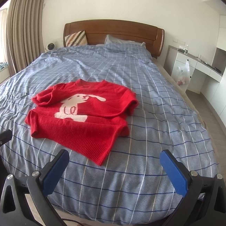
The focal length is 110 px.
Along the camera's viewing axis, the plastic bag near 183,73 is 1.346 m out.
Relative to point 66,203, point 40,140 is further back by 0.096 m.
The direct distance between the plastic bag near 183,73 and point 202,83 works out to 1.075 m.
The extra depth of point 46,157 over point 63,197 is 0.056 m.
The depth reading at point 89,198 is 0.186 m.
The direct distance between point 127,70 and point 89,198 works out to 0.752 m.
